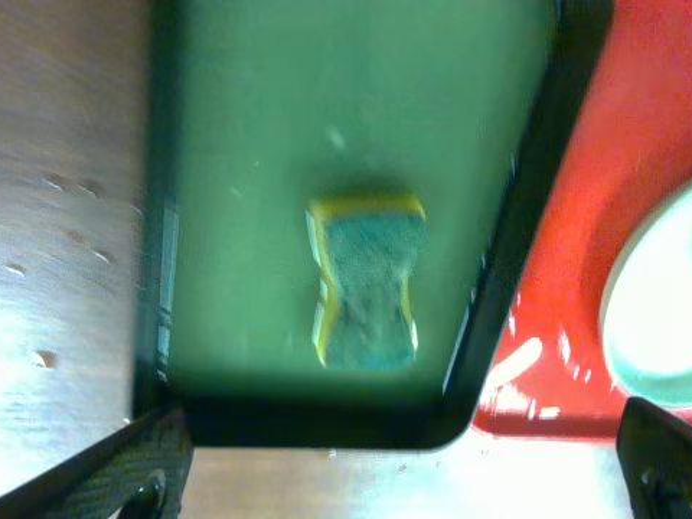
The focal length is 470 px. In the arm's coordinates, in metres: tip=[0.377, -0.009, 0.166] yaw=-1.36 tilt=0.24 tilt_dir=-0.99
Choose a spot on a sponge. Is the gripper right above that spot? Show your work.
Sponge: pixel (366, 229)
Going straight down, the gripper lands at: (340, 222)
Error right in the picture ≈ 0.013 m
Error up in the picture ≈ -0.004 m
Picture right, in the arm's axes = (cos(yaw), sin(yaw)) = (cos(-1.36), sin(-1.36)) = (0.209, -0.978)
Picture up, in the arm's axes = (-sin(yaw), cos(yaw)) = (0.978, 0.209)
Move = error right × picture right + error up × picture up = 0.013 × (0.209, -0.978) + (-0.004) × (0.978, 0.209) = (-0.001, -0.014) m
New position = tip + move = (0.377, -0.009) + (-0.001, -0.014) = (0.376, -0.023) m
Length of the move = √((-0.001)² + (-0.014)²) = 0.014 m
Lined up (within 0.02 m)? 0.014 < 0.02, so yes
